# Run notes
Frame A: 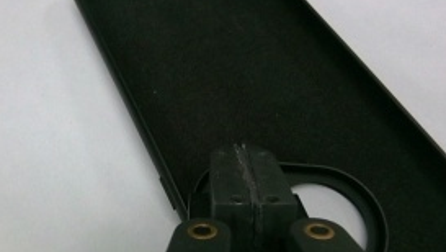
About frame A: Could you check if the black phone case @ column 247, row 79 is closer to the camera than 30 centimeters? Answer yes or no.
Yes.

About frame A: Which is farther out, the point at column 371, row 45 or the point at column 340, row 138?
point at column 371, row 45

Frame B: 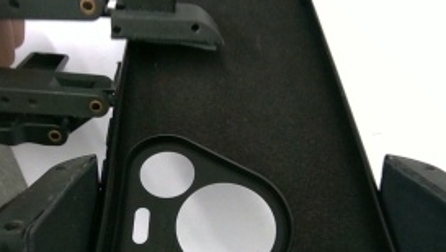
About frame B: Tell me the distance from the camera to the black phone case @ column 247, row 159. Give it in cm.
10.3

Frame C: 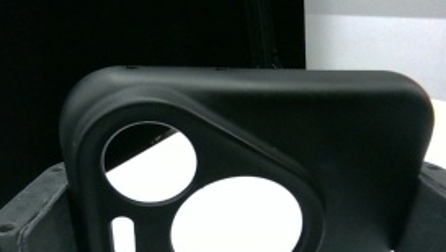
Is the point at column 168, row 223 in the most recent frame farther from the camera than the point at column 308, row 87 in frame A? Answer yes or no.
No.

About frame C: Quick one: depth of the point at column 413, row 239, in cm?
8.3

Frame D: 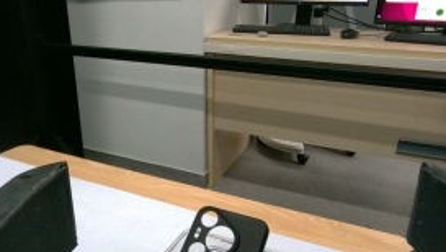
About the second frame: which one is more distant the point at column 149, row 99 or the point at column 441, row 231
point at column 149, row 99

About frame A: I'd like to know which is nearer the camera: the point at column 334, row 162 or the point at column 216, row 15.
point at column 334, row 162

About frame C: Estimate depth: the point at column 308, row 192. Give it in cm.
7.7

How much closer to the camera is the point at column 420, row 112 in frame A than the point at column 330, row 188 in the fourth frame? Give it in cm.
171.3

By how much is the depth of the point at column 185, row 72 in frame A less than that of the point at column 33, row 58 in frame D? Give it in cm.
140.6

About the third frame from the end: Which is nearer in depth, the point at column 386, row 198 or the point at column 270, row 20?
point at column 386, row 198

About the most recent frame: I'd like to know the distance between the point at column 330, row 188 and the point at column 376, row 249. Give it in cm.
141.2

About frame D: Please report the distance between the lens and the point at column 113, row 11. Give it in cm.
166.7

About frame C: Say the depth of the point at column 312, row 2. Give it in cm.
165.8

